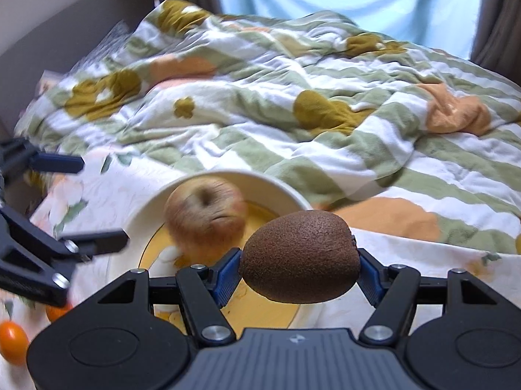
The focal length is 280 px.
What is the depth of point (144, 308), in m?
0.062
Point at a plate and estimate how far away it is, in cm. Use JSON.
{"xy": [277, 188], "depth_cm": 24.7}
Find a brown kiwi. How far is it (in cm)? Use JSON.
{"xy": [301, 260], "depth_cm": 11.2}
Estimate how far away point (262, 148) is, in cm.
58.4
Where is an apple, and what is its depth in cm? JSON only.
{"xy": [205, 214], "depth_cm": 19.7}
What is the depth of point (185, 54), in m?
0.740
